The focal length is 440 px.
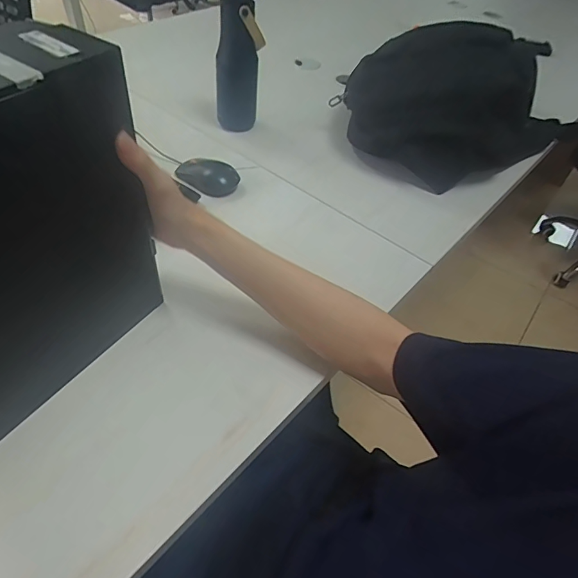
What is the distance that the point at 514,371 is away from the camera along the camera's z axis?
1.162 ft

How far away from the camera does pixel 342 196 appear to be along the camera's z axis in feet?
2.322

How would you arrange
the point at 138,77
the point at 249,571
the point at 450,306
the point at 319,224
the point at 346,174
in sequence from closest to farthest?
1. the point at 249,571
2. the point at 319,224
3. the point at 346,174
4. the point at 138,77
5. the point at 450,306

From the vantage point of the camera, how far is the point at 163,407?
448 millimetres

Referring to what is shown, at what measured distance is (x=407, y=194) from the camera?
74.7cm

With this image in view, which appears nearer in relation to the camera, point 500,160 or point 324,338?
point 324,338

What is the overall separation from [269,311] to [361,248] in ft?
0.766

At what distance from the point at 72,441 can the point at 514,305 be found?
5.220ft

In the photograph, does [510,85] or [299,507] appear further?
[510,85]

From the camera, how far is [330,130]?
2.806ft

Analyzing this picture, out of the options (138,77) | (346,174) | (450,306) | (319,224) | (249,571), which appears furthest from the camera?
(450,306)

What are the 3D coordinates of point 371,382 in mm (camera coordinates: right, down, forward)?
(85, 96, 458)

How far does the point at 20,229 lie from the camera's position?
0.435 meters

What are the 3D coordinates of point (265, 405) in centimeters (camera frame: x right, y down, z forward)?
(-2.5, 12.1, 45.5)

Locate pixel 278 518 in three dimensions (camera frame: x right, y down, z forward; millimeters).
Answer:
(-11, 236, 453)

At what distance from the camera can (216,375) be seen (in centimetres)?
47.1

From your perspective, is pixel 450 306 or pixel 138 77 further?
pixel 450 306

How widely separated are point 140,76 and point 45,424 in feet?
2.828

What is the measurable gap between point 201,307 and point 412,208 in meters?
0.400

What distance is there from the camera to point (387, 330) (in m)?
0.445

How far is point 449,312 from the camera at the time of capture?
1510 mm

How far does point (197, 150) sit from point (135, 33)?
0.450 m

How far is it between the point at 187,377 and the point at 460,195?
548 mm
